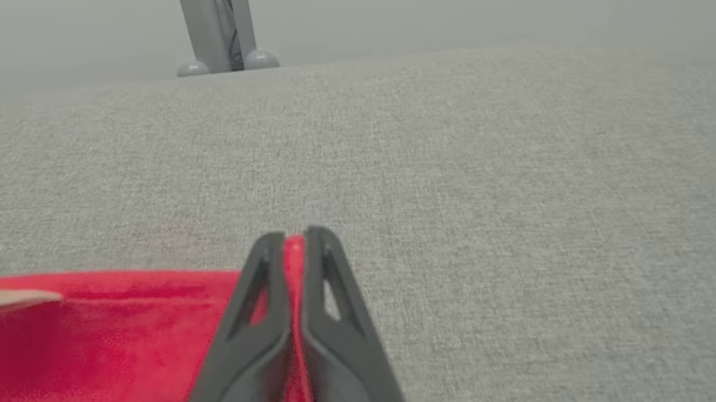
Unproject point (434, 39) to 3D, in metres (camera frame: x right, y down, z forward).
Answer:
(0.080, -0.173, 0.633)

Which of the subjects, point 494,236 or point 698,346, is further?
point 494,236

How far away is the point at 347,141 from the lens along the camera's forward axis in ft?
0.87

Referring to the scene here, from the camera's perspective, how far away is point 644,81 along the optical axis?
0.30 m

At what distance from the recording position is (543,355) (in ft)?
0.58

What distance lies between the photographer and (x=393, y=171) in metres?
0.24

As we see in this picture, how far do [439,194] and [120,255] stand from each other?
0.12 m

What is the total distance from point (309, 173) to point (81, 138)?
129 millimetres

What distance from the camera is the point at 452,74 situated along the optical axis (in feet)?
1.08

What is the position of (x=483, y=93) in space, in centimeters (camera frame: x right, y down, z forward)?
(6.2, -5.4, 30.2)

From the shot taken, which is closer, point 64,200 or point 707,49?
point 64,200

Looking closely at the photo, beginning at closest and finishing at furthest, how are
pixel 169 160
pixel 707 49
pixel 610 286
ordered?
pixel 610 286 → pixel 169 160 → pixel 707 49

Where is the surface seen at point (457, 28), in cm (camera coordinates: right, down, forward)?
(10.3, -18.2, 62.8)

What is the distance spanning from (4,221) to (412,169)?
0.17m

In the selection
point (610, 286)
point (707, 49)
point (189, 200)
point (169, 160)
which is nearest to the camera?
point (610, 286)

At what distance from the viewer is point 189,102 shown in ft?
1.04

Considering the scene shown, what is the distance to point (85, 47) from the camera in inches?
23.78

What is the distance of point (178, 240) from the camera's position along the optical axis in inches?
8.38

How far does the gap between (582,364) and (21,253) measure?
0.20 m

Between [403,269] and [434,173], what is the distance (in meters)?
0.06

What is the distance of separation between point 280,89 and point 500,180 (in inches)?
5.52

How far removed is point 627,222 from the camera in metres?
0.22
